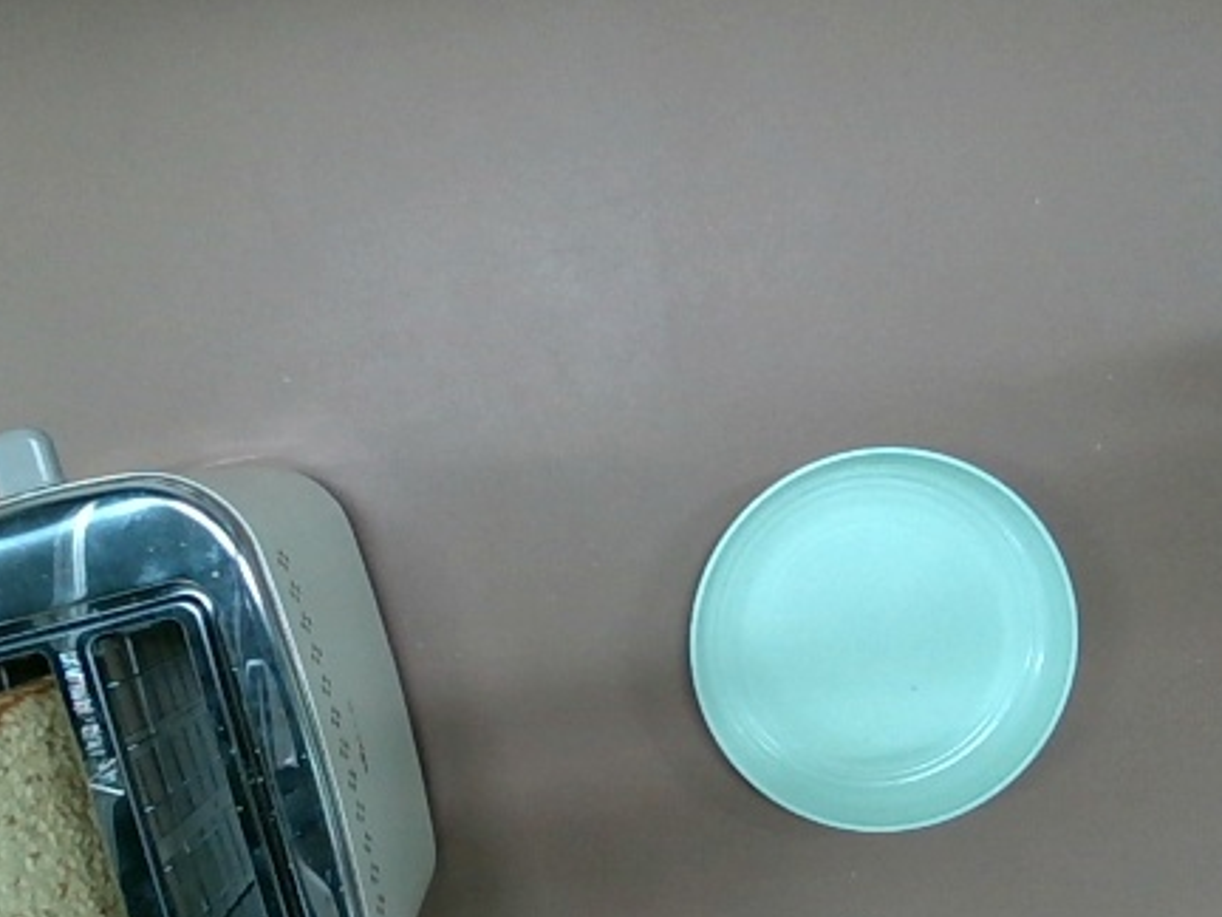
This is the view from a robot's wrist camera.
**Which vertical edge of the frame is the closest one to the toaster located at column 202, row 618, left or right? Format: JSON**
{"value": "left"}

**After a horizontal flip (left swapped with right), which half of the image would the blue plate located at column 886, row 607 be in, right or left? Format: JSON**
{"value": "left"}

